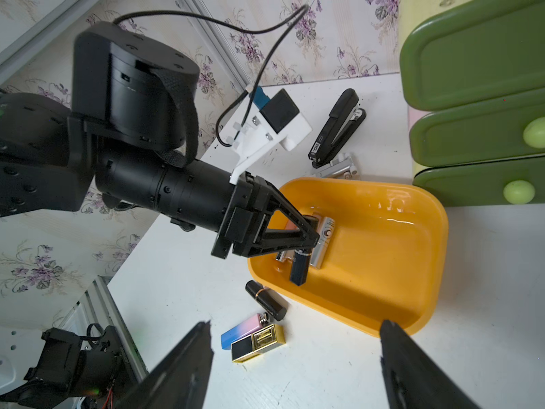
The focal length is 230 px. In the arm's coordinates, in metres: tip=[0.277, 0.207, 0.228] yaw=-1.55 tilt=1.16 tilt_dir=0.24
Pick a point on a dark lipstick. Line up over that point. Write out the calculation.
Dark lipstick: at (298, 269)
Spot straight below the gripper: (382, 368)
Error right in the picture ≈ -0.059 m
Error up in the picture ≈ 0.085 m
Picture right, in the arm's axes = (cos(yaw), sin(yaw)) = (cos(-1.55), sin(-1.55)) = (0.021, -1.000)
Picture up, in the arm's axes = (-sin(yaw), cos(yaw)) = (1.000, 0.021)
Move = error right × picture right + error up × picture up = -0.059 × (0.021, -1.000) + 0.085 × (1.000, 0.021) = (0.084, 0.061) m
Target = tip + move = (0.277, 0.207) + (0.084, 0.061) = (0.361, 0.268) m
Length of the move = √(0.084² + 0.061²) = 0.104 m
Lined up before moving (within 0.02 m)? 0.104 ≥ 0.02, so no
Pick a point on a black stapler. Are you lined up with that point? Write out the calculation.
Black stapler: at (337, 127)
Spot straight below the gripper: (382, 368)
Error right in the picture ≈ 0.003 m
Error up in the picture ≈ 0.352 m
Picture right, in the arm's axes = (cos(yaw), sin(yaw)) = (cos(-1.55), sin(-1.55)) = (0.021, -1.000)
Picture up, in the arm's axes = (-sin(yaw), cos(yaw)) = (1.000, 0.021)
Move = error right × picture right + error up × picture up = 0.003 × (0.021, -1.000) + 0.352 × (1.000, 0.021) = (0.352, 0.004) m
Target = tip + move = (0.277, 0.207) + (0.352, 0.004) = (0.629, 0.211) m
Length of the move = √(0.352² + 0.004²) = 0.352 m
Lined up (within 0.02 m)? 0.352 ≥ 0.02, so no
